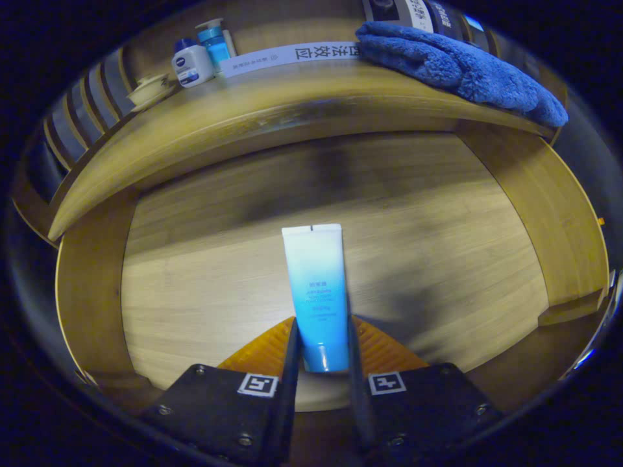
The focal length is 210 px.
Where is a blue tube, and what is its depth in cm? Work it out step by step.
Pixel: (315, 285)
Edge pixels: (292, 302), (348, 296)
Size in the image = √((348 - 292)² + (302 - 296)²) = 56 px
Physical size ≈ 3.6 cm
Distance = focal length · physical size / size in the image = 210 · 3.6 / 56 = 13.5 cm
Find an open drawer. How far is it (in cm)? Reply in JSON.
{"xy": [424, 214], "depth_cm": 17.7}
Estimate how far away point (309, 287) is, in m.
0.130
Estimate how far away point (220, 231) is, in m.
0.187
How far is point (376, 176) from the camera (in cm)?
19.8
